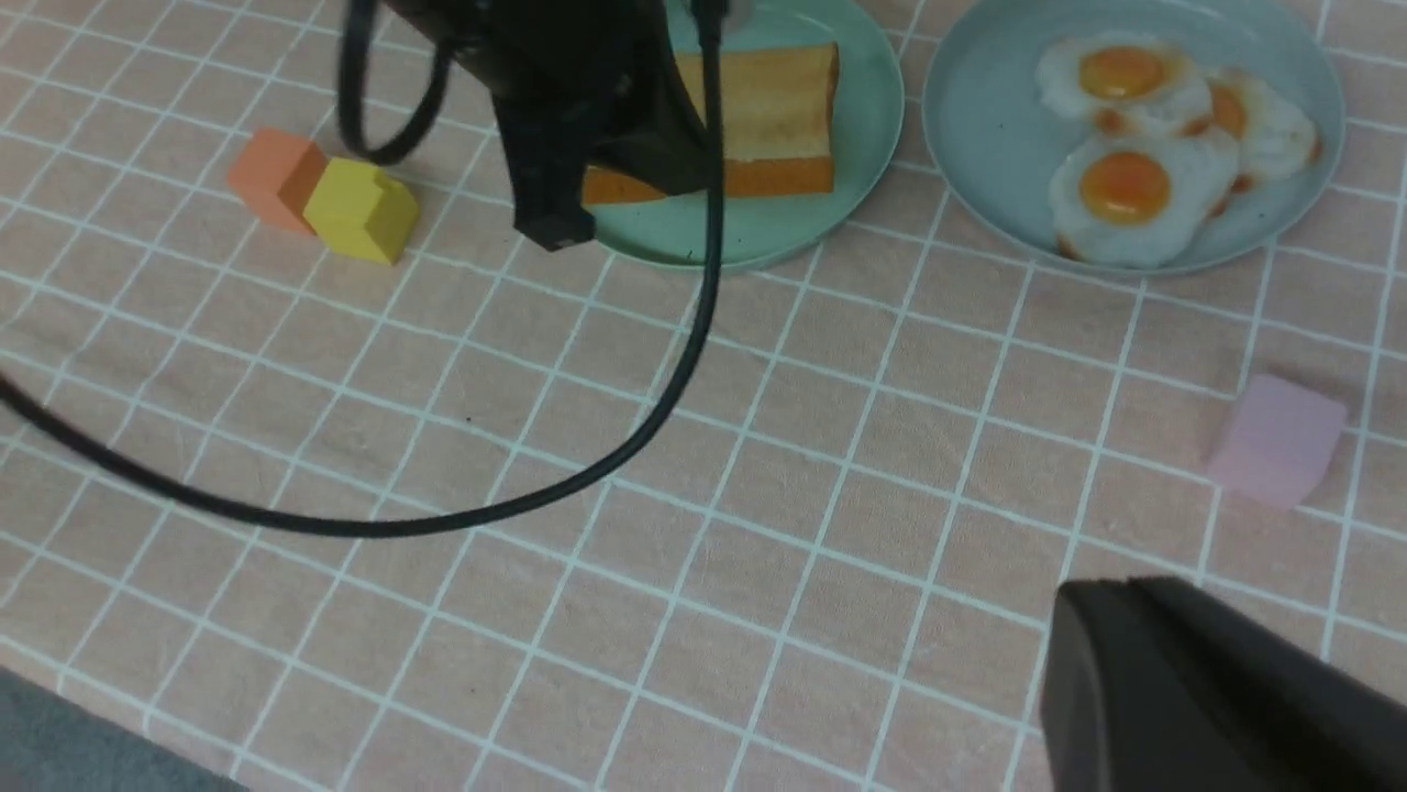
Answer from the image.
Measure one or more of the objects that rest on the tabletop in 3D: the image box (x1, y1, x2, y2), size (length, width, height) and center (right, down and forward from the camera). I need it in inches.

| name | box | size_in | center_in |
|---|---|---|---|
| pink block | [1207, 375, 1348, 509] | [1.5, 1.4, 1.4] | [8.6, 0.8, 15.1] |
| yellow block | [303, 158, 420, 264] | [1.5, 1.5, 1.4] | [-6.6, -3.5, 19.8] |
| orange block | [228, 128, 328, 234] | [1.5, 1.5, 1.4] | [-8.4, -4.2, 20.4] |

